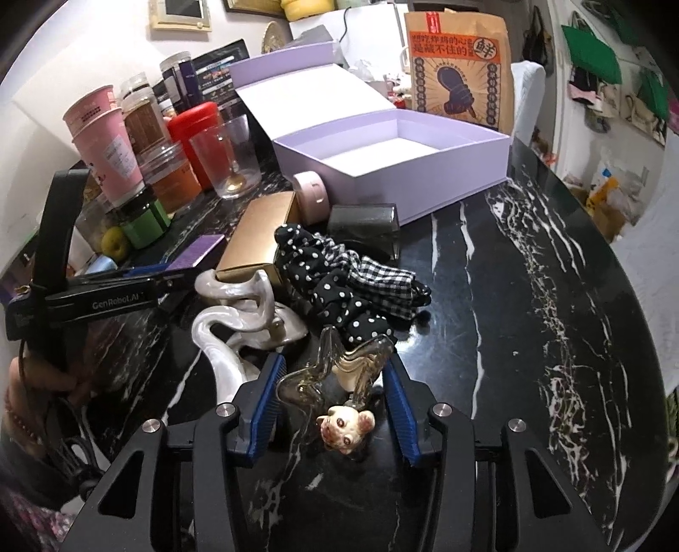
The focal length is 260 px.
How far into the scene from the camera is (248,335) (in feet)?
0.498

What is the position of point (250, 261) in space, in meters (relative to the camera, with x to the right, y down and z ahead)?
(-0.054, -0.018, 0.161)

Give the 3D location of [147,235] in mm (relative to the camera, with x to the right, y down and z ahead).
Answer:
(-267, -77, 297)

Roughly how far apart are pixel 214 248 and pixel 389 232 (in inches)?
6.25

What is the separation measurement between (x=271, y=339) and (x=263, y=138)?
0.462 m

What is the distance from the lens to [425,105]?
0.315 meters

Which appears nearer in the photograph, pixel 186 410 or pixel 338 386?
pixel 338 386

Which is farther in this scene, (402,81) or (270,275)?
(402,81)

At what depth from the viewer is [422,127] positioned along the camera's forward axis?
1.093 ft

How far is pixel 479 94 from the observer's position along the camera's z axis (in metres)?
0.246

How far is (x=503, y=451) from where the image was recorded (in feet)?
0.183

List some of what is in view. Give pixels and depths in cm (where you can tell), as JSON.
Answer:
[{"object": "small pale animal-face charm", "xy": [346, 427], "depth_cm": 8.4}, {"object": "lilac box", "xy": [395, 170], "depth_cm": 18.1}, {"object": "gold box", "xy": [259, 242], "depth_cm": 17.4}, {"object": "dark glass container", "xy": [365, 221]}, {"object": "pink round case", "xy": [312, 198], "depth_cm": 21.1}]

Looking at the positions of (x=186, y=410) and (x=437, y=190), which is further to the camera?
(x=437, y=190)

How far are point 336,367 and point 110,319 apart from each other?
0.282 meters

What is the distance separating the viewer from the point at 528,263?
0.532 feet

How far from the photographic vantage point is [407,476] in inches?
3.74

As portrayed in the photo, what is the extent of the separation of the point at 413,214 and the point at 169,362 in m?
0.235

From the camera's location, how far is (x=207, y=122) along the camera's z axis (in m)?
0.322
